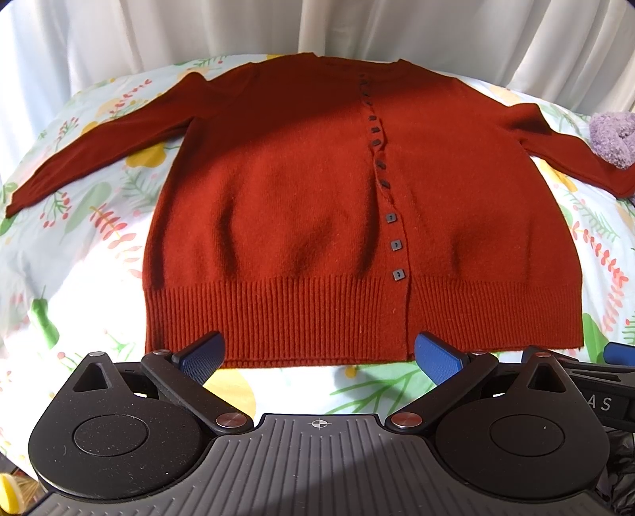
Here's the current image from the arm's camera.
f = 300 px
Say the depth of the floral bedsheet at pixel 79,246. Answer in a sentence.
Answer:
Seen from the camera, the floral bedsheet at pixel 79,246 lies at a depth of 25.6 centimeters.
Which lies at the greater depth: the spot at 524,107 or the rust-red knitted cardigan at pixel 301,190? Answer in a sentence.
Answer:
Out of the spot at 524,107 and the rust-red knitted cardigan at pixel 301,190, the one further from the camera is the spot at 524,107.
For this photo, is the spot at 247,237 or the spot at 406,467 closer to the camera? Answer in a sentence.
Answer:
Measured from the camera, the closer of the spot at 247,237 and the spot at 406,467 is the spot at 406,467.
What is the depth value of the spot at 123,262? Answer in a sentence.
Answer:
Relative to the camera, the spot at 123,262 sits at a depth of 24.9 centimeters.
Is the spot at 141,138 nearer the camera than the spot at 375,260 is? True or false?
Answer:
False
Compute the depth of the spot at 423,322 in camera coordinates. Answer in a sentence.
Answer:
The spot at 423,322 lies at roughly 22.6 centimeters from the camera.
